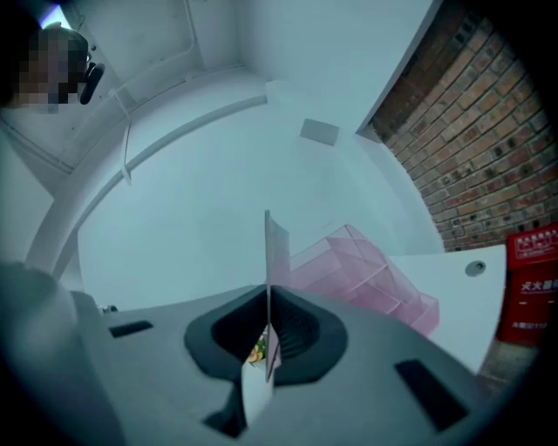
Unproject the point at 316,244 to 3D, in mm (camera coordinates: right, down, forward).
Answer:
(149, 82, 465)

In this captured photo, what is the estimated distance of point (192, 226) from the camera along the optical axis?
60.2 cm

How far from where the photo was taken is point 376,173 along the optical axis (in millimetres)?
566

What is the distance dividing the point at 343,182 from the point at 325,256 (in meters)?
0.466

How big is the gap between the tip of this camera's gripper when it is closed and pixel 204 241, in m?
0.590

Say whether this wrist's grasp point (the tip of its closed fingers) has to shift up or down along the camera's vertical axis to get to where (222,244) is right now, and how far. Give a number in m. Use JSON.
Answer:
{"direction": "down", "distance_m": 0.053}

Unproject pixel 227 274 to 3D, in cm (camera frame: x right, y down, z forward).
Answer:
(-21.8, 24.4, 55.9)

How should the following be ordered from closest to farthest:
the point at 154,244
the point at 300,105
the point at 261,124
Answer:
1. the point at 154,244
2. the point at 300,105
3. the point at 261,124

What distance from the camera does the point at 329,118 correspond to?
605 millimetres

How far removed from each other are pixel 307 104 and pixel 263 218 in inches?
29.44

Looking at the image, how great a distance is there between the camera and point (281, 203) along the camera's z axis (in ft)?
2.104

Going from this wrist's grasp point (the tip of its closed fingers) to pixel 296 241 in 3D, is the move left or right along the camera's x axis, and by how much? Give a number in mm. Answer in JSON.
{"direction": "right", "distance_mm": 103}

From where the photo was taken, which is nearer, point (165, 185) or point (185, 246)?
point (185, 246)

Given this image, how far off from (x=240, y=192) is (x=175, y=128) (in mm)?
739

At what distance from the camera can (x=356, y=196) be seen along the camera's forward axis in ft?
2.184

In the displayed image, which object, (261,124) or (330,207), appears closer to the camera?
(330,207)

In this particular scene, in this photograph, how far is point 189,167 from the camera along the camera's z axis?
0.676 metres

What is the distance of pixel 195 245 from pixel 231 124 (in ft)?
2.694

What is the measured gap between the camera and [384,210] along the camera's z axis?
61.0cm

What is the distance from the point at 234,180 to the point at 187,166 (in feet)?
1.121

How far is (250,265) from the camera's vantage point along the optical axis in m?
0.573

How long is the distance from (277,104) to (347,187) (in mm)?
788

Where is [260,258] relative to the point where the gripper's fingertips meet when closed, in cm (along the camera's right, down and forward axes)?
(-6.2, 11.3, 47.5)

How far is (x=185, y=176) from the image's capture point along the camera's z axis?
66.2cm

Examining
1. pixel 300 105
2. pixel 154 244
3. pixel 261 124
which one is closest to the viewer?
pixel 154 244

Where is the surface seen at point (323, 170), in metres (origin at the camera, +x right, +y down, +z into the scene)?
(0.277, -0.296, 0.694)
